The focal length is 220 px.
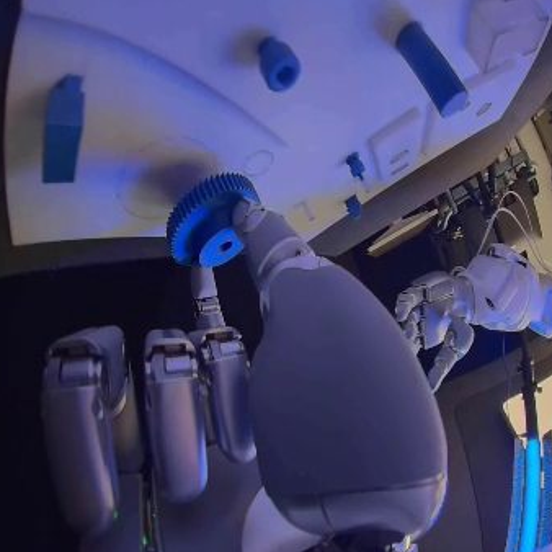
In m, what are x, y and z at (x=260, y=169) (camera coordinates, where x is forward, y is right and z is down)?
(0.157, -0.011, -0.064)

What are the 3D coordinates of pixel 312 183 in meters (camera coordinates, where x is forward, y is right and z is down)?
(0.214, 0.037, -0.074)

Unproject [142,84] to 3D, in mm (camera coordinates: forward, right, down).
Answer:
(66, -50, -62)

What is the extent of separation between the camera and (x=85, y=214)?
0.103m

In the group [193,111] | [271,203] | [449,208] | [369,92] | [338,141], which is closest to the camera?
[193,111]

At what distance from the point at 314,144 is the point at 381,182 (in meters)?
0.174

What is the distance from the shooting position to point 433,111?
158mm

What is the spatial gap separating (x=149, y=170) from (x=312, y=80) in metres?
0.095

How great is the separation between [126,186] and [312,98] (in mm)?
112

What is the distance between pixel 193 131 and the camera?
0.330ft

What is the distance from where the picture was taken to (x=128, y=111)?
0.071 metres

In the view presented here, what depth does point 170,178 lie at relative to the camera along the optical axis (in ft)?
0.399

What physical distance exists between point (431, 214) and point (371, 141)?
4.970ft

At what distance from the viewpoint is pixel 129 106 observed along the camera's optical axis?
2.76 inches

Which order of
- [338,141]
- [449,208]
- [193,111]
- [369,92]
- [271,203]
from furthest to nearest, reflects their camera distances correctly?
[449,208] > [271,203] > [338,141] > [369,92] > [193,111]

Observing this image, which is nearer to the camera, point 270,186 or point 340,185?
point 270,186

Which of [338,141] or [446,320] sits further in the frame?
[446,320]

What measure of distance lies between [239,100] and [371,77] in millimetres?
83

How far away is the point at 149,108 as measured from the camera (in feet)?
0.250

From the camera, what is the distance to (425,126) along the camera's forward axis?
17.6 centimetres

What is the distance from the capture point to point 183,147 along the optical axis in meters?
0.107

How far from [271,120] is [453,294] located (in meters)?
0.316

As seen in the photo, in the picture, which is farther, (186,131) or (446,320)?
(446,320)
